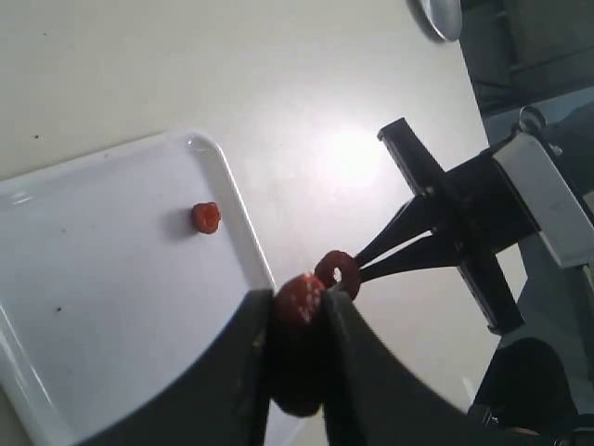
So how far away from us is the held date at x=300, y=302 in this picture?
4.1 in
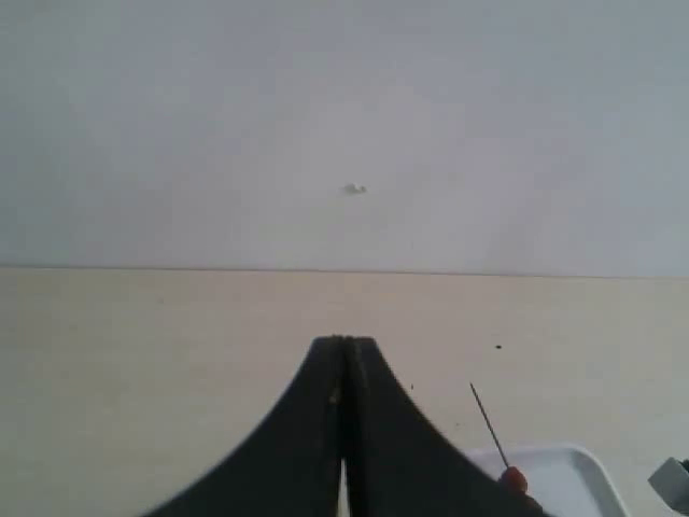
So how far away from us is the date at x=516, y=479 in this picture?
17.8 in
